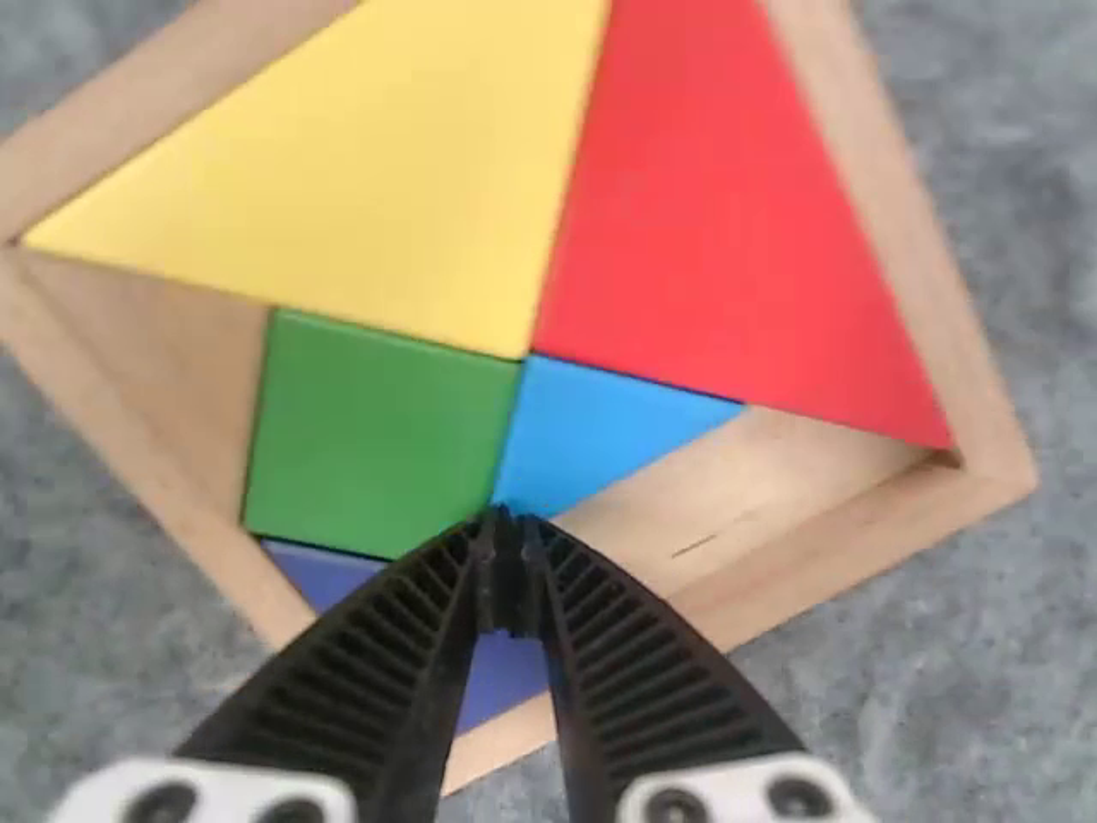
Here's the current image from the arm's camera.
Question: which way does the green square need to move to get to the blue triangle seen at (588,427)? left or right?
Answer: right

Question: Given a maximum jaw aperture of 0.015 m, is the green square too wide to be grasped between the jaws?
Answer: yes

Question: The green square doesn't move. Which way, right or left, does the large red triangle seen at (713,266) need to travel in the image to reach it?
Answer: left

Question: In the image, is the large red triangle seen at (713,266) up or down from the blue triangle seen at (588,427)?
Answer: up

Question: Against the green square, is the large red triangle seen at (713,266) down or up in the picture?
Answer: up

